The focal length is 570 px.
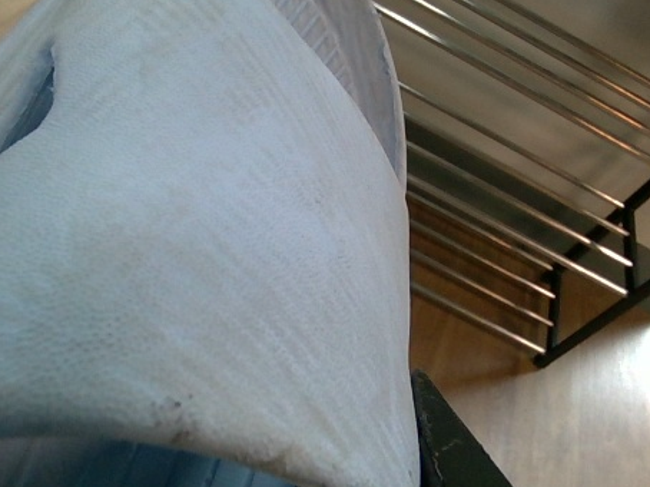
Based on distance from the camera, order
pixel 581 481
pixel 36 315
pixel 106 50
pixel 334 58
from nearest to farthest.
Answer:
pixel 36 315, pixel 106 50, pixel 334 58, pixel 581 481

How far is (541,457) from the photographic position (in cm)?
64.8

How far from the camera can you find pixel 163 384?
0.179ft

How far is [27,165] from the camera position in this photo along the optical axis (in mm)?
65

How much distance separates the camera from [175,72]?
0.246 ft

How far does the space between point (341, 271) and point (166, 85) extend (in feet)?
0.106

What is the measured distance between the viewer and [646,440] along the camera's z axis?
712 mm

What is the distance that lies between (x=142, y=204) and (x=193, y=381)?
2.0cm

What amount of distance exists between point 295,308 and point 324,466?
0.017m

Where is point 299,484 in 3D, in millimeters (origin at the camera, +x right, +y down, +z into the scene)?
(-3, 26, 61)

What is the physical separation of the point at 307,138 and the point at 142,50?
0.024 metres

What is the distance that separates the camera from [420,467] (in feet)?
0.229

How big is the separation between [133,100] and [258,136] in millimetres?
16

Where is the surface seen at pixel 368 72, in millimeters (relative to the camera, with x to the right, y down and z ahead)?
(10, -40, 136)

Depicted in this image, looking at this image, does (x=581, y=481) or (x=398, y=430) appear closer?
(x=398, y=430)

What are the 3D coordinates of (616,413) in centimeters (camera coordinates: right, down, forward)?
(38.2, 22.3, 72.5)

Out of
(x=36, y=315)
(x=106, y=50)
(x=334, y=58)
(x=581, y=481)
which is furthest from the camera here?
(x=581, y=481)

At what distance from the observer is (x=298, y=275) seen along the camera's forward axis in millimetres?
66

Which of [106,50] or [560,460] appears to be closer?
[106,50]

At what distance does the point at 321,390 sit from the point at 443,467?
0.020 meters

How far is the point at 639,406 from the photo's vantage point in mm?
746

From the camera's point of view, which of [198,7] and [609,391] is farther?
[609,391]

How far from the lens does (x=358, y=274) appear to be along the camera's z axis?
0.244 ft
